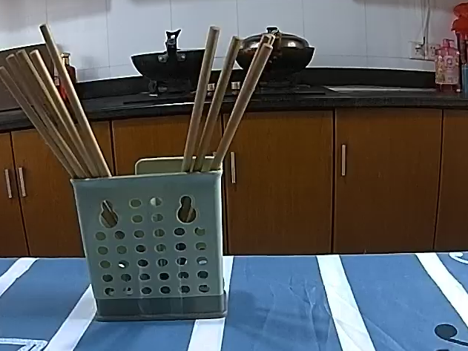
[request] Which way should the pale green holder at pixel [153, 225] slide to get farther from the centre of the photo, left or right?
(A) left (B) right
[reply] A
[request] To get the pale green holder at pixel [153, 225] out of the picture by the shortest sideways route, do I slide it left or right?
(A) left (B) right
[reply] A
